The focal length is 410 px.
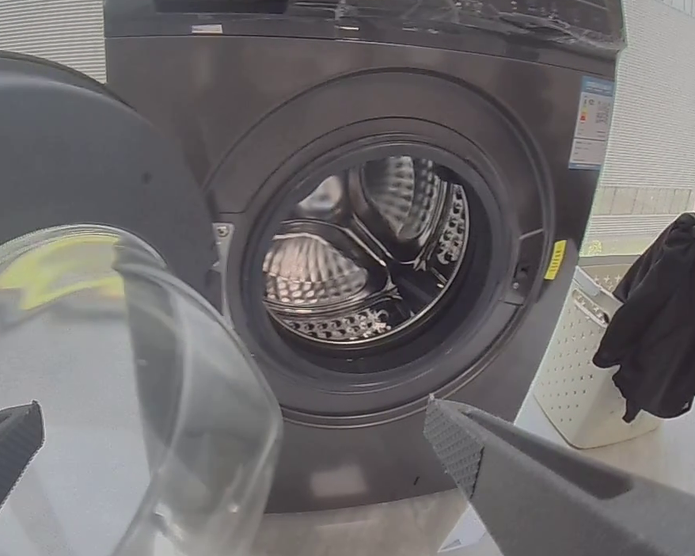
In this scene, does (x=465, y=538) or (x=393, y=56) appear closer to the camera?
(x=393, y=56)

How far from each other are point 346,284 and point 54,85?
70.3 cm

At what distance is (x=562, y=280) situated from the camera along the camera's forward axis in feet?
1.91

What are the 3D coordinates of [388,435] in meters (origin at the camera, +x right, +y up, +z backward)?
(0.067, -0.233, -0.625)

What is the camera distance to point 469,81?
0.41 m

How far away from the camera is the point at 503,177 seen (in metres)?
0.48

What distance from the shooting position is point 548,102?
0.45 metres

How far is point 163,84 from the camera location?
0.32 metres

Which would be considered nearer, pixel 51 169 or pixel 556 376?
pixel 51 169

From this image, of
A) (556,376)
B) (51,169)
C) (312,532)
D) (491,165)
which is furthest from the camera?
(556,376)

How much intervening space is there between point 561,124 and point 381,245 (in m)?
0.42

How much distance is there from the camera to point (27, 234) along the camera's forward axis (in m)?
0.16

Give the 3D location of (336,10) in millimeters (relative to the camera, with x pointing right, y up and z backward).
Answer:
(1, 238, -328)

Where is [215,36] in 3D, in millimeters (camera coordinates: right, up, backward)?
(-108, 214, -312)

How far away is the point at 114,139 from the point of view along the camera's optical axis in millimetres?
206

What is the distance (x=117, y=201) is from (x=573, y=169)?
1.703 ft

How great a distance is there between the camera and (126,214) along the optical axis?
0.23m

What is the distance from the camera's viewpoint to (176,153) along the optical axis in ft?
0.92

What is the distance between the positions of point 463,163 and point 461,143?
0.02 meters

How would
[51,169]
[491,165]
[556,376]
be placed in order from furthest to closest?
[556,376] > [491,165] > [51,169]

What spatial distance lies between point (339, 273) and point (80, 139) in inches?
25.99

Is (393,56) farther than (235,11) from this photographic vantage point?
Yes

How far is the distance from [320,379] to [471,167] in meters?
0.32
